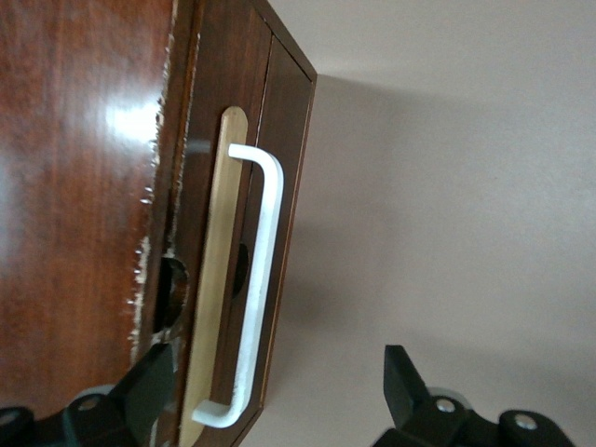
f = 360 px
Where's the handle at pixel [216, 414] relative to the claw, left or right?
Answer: left
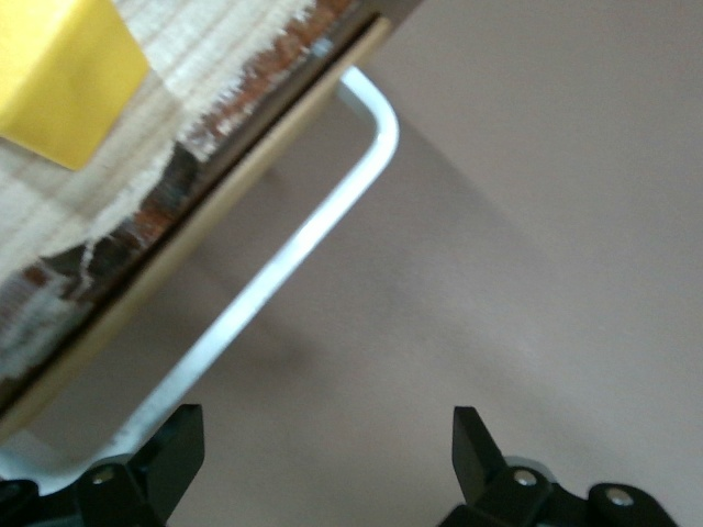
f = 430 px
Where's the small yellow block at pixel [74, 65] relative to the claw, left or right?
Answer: left
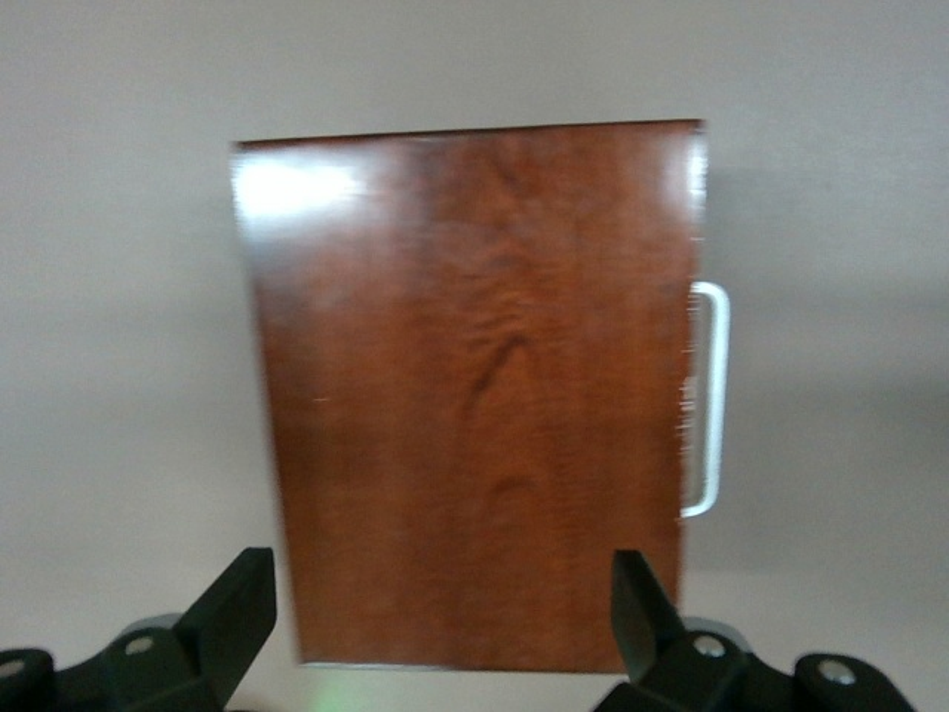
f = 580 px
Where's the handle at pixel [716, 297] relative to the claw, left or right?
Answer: right
